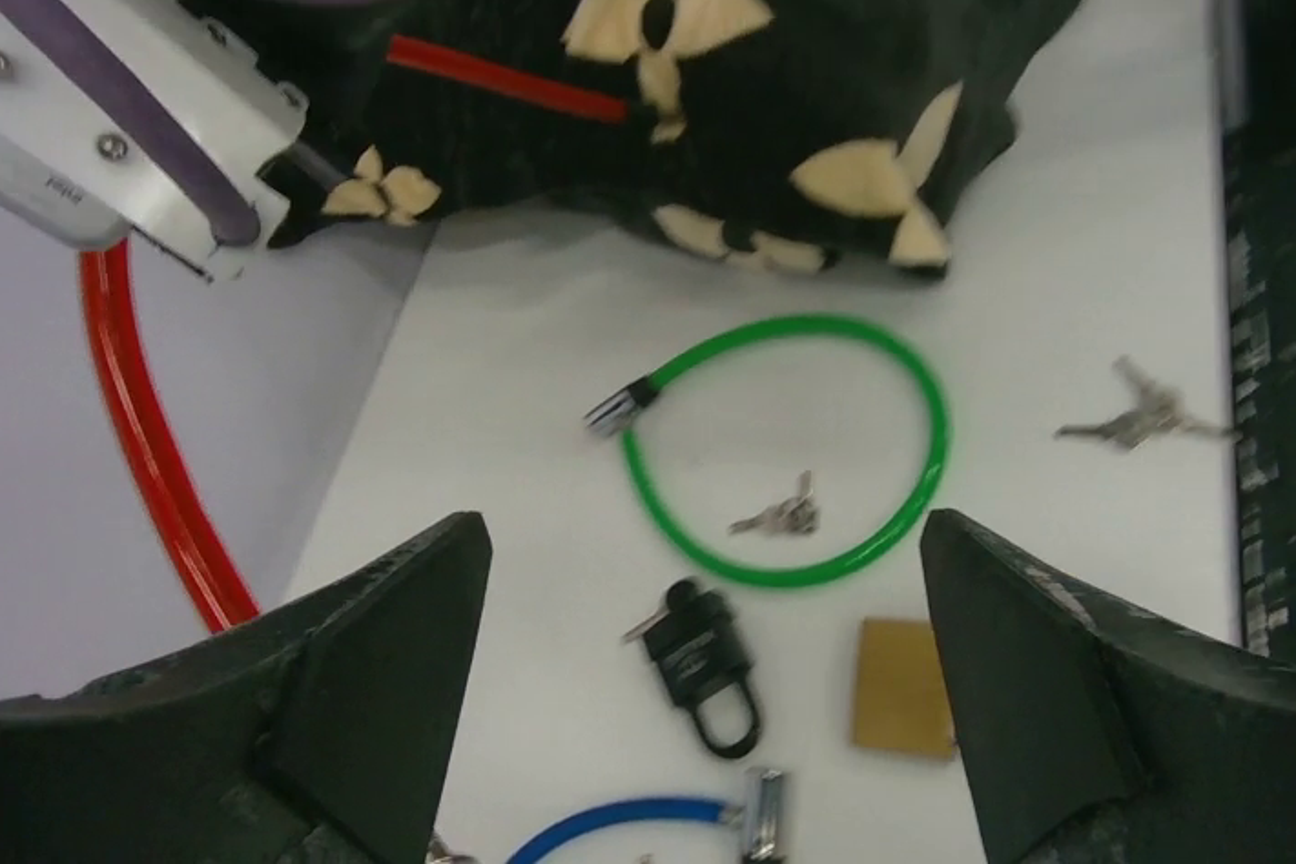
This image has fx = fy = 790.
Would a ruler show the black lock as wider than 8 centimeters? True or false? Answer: false
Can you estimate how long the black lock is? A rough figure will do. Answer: I'd put the black lock at 11 centimeters.
